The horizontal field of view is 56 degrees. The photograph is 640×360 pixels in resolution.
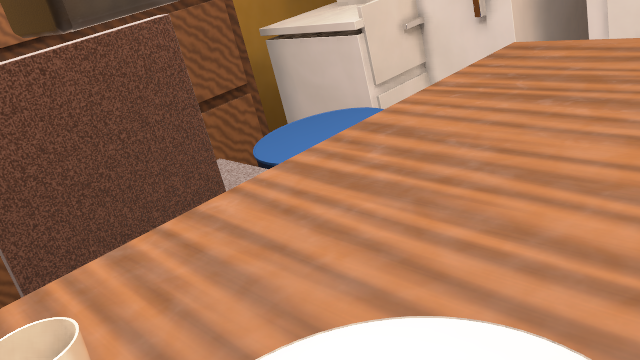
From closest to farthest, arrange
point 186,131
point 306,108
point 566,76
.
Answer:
point 566,76 → point 186,131 → point 306,108

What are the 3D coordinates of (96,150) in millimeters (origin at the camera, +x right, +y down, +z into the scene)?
(-430, -57, 1156)

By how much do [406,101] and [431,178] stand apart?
1.049 feet

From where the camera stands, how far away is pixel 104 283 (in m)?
0.624

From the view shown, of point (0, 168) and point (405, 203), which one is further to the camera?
point (0, 168)

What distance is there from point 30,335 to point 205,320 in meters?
0.137

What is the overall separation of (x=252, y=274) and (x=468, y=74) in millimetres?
619

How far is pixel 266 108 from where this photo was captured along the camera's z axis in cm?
314.3

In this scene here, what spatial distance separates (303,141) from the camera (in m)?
1.789

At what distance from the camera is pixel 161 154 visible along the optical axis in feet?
4.082

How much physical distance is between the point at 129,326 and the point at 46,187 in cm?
67.2

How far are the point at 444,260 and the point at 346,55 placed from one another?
1.716 meters

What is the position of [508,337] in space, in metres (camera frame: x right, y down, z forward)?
(0.118, 0.099, 0.375)

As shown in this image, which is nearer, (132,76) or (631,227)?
(631,227)

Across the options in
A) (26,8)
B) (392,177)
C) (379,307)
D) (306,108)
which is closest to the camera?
(26,8)

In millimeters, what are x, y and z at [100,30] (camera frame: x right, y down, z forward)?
(-694, -472, 1896)

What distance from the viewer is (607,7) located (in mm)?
1766

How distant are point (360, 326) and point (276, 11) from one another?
2859 millimetres

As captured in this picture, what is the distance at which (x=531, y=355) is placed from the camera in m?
0.358

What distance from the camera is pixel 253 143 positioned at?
91.13 inches

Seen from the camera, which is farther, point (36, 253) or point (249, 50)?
point (249, 50)

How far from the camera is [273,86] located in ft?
10.341

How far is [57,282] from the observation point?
653 mm
